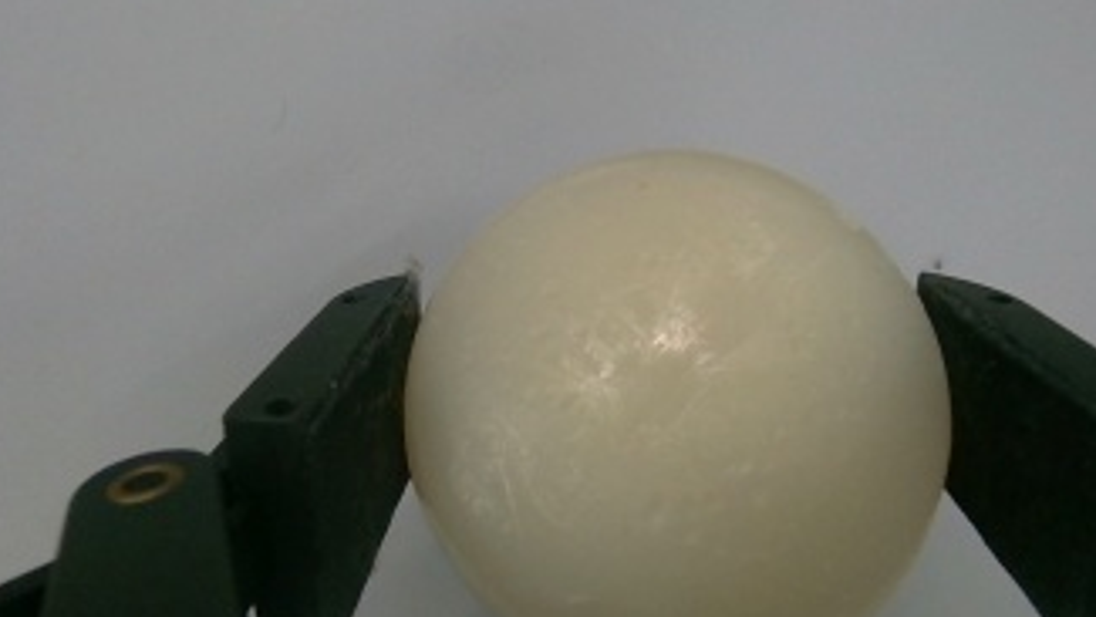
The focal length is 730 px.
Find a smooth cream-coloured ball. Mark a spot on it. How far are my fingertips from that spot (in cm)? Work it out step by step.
Where the fingertips would meet: at (653, 322), depth: about 11.2 cm
Smooth cream-coloured ball: at (679, 392), depth: about 7.4 cm
Forward = object depth - fingertip depth = 7.4 - 11.2 = -3.8 cm
Right of the fingertips: about -0.1 cm
Down from the fingertips: about 0.5 cm
Distance = sqrt(forward^2 + right^2 + down^2) = sqrt((-3.8)^2 + (-0.1)^2 + 0.5^2) = 3.8 cm
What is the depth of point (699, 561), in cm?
7.0
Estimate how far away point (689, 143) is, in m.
0.171
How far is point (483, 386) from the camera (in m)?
0.079
